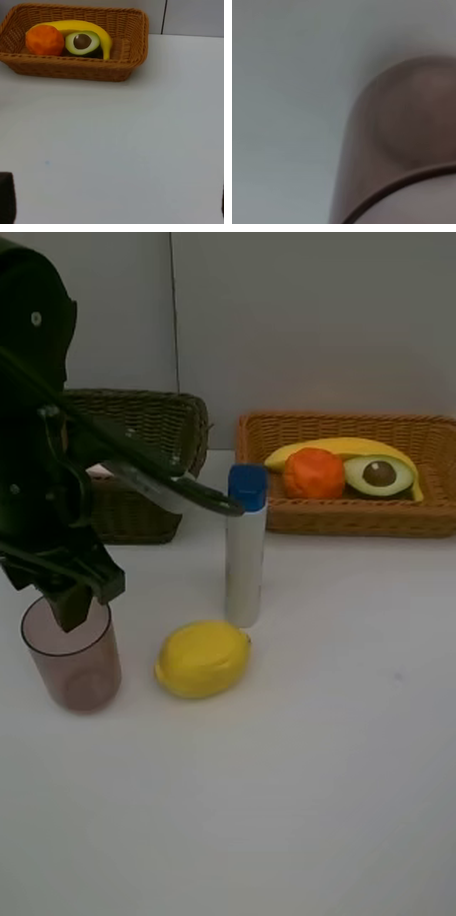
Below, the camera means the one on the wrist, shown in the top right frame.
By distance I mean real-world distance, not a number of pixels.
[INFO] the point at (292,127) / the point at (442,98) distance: 6 cm
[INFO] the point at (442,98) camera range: 20 cm
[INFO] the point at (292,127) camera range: 21 cm
